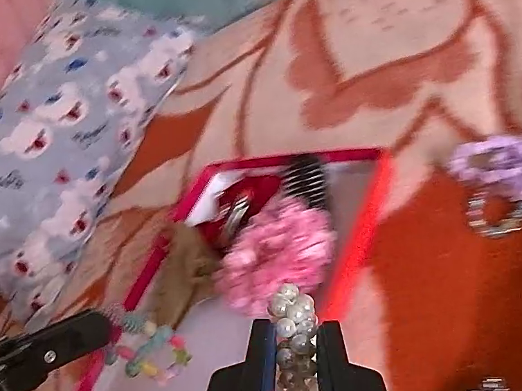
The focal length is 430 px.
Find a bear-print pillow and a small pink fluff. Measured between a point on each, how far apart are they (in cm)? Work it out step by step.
Bear-print pillow: pixel (7, 207), depth ≈ 47.7 cm
Small pink fluff: pixel (288, 242), depth ≈ 29.5 cm
Offset in the image plane ≈ 37.7 cm
Depth offset = 47.7 - 29.5 = 18.2 cm
Total distance = √(offset in the image plane² + depth offset²) = √(37.7² + 18.2²) = 41.9 cm
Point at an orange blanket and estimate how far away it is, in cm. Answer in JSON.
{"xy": [426, 52], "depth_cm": 40.6}
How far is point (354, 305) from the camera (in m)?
0.296
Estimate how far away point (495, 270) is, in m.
0.267
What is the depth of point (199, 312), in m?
0.361
